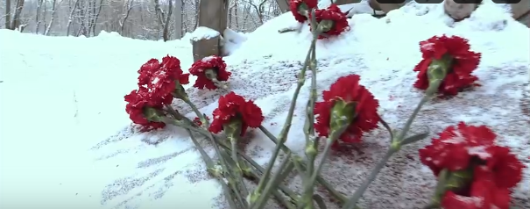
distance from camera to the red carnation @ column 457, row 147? 409 millimetres
